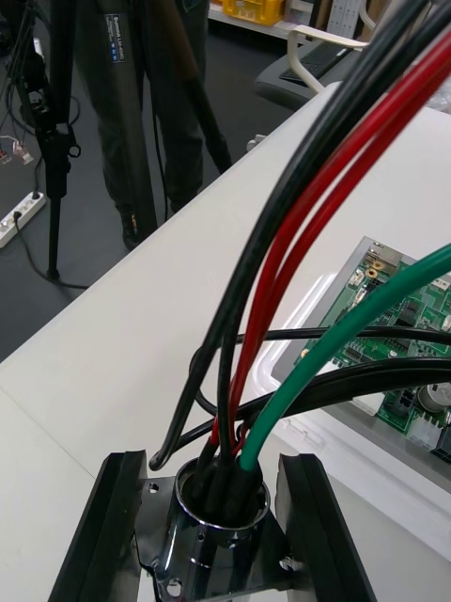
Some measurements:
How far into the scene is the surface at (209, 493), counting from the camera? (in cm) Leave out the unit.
9.0

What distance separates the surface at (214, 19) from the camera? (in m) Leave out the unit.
2.753

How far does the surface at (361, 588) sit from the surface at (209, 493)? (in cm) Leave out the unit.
3.8

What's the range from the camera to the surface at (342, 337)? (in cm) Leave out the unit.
7.0

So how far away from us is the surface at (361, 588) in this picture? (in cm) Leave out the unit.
6.3

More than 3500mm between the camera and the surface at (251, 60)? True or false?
False.

